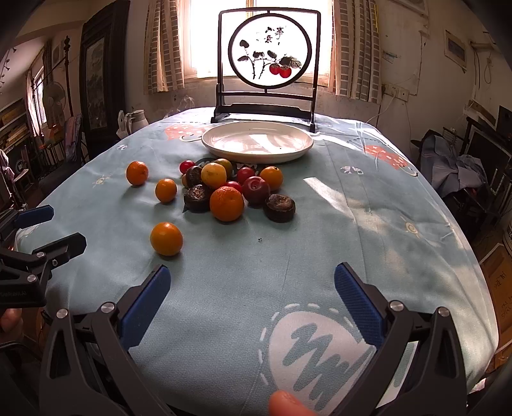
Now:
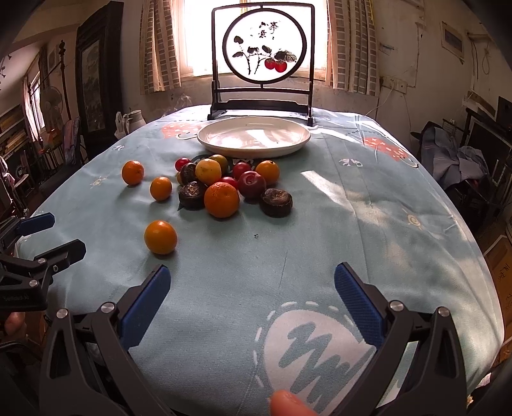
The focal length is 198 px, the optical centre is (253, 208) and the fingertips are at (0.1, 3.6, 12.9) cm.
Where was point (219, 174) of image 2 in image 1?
[224, 178]
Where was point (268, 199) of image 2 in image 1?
[271, 204]
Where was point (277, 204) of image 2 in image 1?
[280, 210]
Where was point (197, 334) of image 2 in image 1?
[203, 334]
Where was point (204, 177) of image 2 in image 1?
[209, 181]
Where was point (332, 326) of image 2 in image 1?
[333, 327]
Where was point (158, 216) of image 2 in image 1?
[162, 218]
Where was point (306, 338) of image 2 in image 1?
[308, 338]
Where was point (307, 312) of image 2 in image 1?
[308, 314]
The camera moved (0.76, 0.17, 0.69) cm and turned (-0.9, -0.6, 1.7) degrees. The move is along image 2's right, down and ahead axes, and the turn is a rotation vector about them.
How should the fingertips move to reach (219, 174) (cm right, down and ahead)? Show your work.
Match in image 1: (224, 178)
Lens distortion: small
With the camera's turn undone = (224, 178) rotated by (0.9, 0.6, -1.7) degrees = (225, 176)
Shift in x = 225 − 219 = 6 px, too small to triangulate
Depth ≈ 26.7 cm
Right of the camera ≈ -4.8 cm
Down from the camera ≈ -4.8 cm
From the fingertips = (right, down, depth) − fingertips = (-4.8, -4.8, 26.7) − (0.1, 3.6, 12.9) = (-4.9, -8.4, 13.8) cm
Between the fingers? no
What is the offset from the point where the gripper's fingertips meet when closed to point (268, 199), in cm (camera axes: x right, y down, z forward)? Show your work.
Match in image 1: (271, 204)
Lens distortion: small
With the camera's turn undone = (271, 204) rotated by (0.9, 0.6, -1.7) degrees = (273, 200)
Shift in x = 273 − 268 = 5 px, too small to triangulate
Depth ≈ 24.4 cm
Right of the camera = (x − centre x) × depth / focal length = (268 − 253) × 24.4 / 198 = 1.8 cm
Down from the camera = (y − centre y) × depth / focal length = (199 − 208) × 24.4 / 198 = -1.1 cm
From the fingertips = (right, down, depth) − fingertips = (1.8, -1.1, 24.4) − (0.1, 3.6, 12.9) = (1.7, -4.7, 11.5) cm
Between the fingers? no
